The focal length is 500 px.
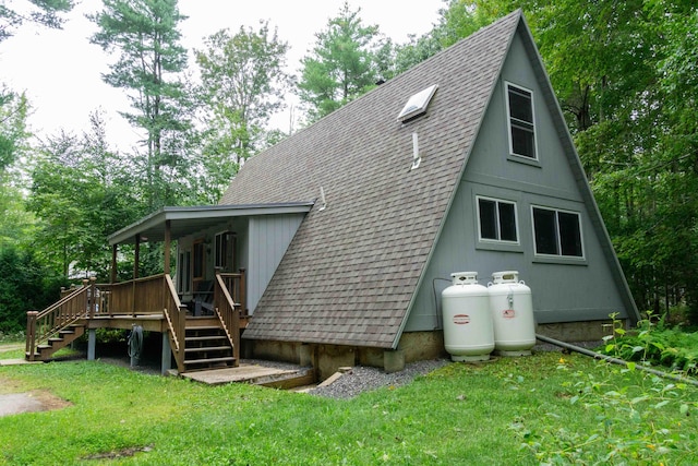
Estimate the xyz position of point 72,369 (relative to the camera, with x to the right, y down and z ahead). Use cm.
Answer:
(-549, 271, 992)

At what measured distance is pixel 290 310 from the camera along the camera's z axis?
930cm

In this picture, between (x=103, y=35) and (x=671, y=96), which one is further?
(x=103, y=35)

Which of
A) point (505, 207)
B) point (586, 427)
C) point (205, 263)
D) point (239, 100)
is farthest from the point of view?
point (239, 100)

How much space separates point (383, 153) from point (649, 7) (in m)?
7.22

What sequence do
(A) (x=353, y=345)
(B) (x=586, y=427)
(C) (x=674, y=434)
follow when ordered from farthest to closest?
(A) (x=353, y=345) > (B) (x=586, y=427) > (C) (x=674, y=434)

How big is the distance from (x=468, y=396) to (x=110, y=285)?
33.1 feet

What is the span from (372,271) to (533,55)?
5.76 metres

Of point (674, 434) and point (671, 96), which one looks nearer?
point (674, 434)

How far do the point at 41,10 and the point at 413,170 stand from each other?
49.3 ft

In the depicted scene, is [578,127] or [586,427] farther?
[578,127]

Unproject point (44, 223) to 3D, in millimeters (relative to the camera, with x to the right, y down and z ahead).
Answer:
(-11408, -367, 18688)

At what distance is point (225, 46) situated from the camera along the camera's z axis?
29125 mm

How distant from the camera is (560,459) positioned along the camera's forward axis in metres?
2.01

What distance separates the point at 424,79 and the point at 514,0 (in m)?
6.92

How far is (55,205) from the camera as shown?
58.9ft

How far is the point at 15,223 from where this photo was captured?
102ft

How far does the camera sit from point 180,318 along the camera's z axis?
882 cm

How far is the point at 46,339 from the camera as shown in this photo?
1270cm

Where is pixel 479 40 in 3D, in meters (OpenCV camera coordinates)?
(2.73, -4.02, 10.45)

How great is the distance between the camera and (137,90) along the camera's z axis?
22.5m

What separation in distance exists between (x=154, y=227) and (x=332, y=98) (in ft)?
63.1

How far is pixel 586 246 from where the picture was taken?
10.6m
